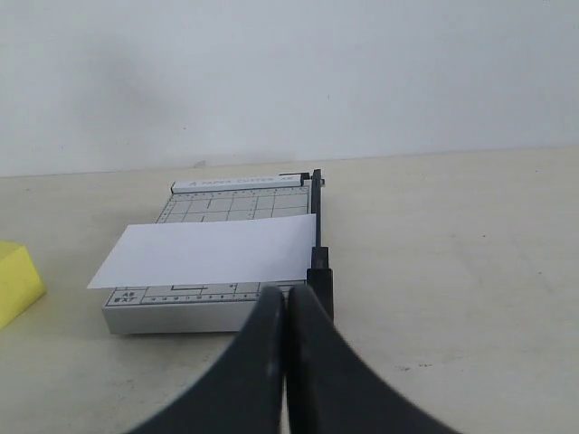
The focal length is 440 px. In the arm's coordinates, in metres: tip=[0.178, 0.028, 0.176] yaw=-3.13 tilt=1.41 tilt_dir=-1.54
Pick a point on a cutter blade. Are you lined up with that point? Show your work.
Cutter blade: at (319, 262)
Where the gripper would land if lowered straight down: below the picture
Gap right in the picture: about 0.012 m
Gap up in the picture: about 0.201 m
Picture right, in the arm's axes = (cos(yaw), sin(yaw)) = (cos(-3.13), sin(-3.13)) = (-1.000, -0.012)
Picture up, in the arm's axes = (-sin(yaw), cos(yaw)) = (0.012, -1.000)
Move = gap right * picture right + gap up * picture up = 0.012 * (-1.000, -0.012) + 0.201 * (0.012, -1.000) = (-0.010, -0.201) m
Target = tip + move = (0.178, 0.028) + (-0.010, -0.201) = (0.168, -0.173) m
Length of the move = sqrt((-0.010)^2 + (-0.201)^2) = 0.201 m
Lined up (within 0.02 m)? 0.201 >= 0.02, so no
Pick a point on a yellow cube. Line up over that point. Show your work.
Yellow cube: at (17, 280)
Where the gripper would land if lowered straight down: below the picture
Gap right in the picture: about -0.282 m
Gap up in the picture: about 0.256 m
Picture right, in the arm's axes = (cos(yaw), sin(yaw)) = (cos(-3.13), sin(-3.13)) = (-1.000, -0.012)
Picture up, in the arm's axes = (-sin(yaw), cos(yaw)) = (0.012, -1.000)
Move = gap right * picture right + gap up * picture up = -0.282 * (-1.000, -0.012) + 0.256 * (0.012, -1.000) = (0.285, -0.253) m
Target = tip + move = (0.178, 0.028) + (0.285, -0.253) = (0.463, -0.225) m
Length of the move = sqrt(0.285^2 + (-0.253)^2) = 0.381 m
Lined up already (within 0.02 m)? 0.381 >= 0.02, so no
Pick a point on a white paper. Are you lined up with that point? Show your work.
White paper: at (209, 251)
Where the gripper would land if lowered straight down: below the picture
Gap right in the picture: about -0.094 m
Gap up in the picture: about 0.268 m
Picture right, in the arm's axes = (cos(yaw), sin(yaw)) = (cos(-3.13), sin(-3.13)) = (-1.000, -0.012)
Picture up, in the arm's axes = (-sin(yaw), cos(yaw)) = (0.012, -1.000)
Move = gap right * picture right + gap up * picture up = -0.094 * (-1.000, -0.012) + 0.268 * (0.012, -1.000) = (0.097, -0.267) m
Target = tip + move = (0.178, 0.028) + (0.097, -0.267) = (0.275, -0.239) m
Length of the move = sqrt(0.097^2 + (-0.267)^2) = 0.284 m
Lined up (within 0.02 m)? 0.284 >= 0.02, so no
